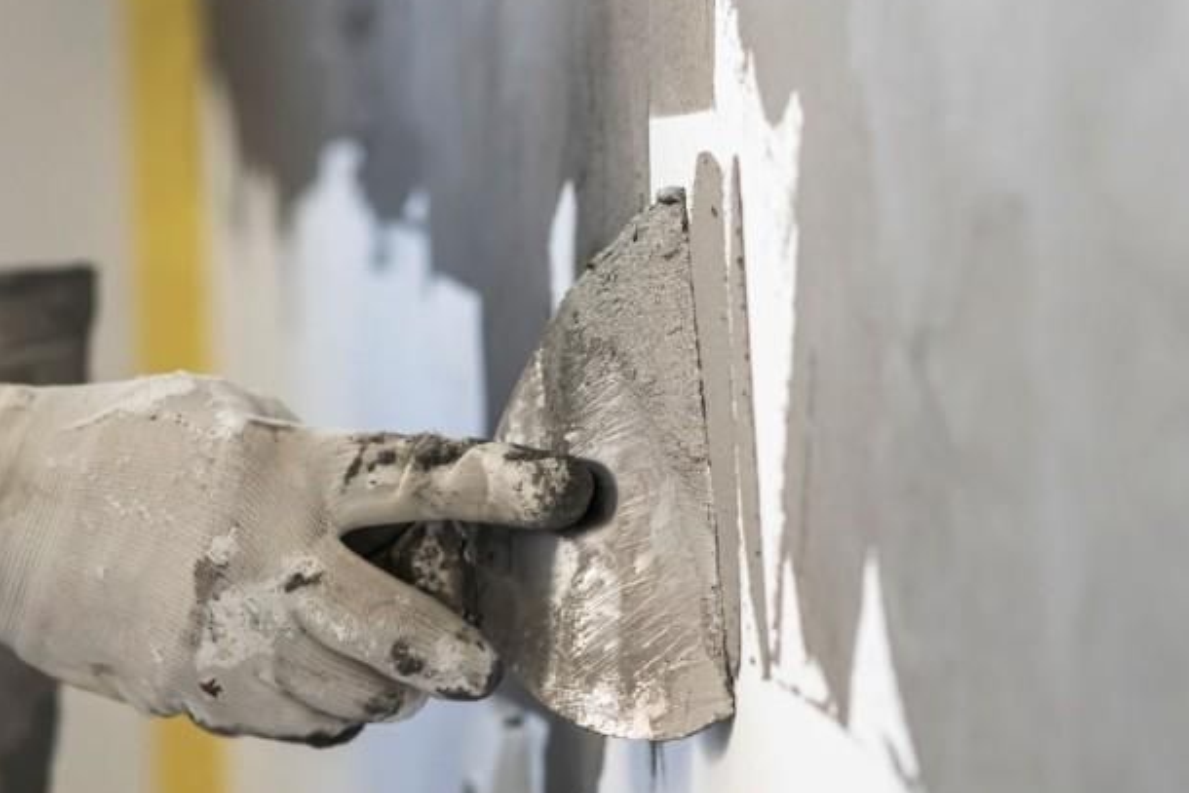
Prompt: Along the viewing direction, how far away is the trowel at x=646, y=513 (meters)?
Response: approx. 0.972 m

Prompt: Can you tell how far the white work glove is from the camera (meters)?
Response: approx. 1.000 m

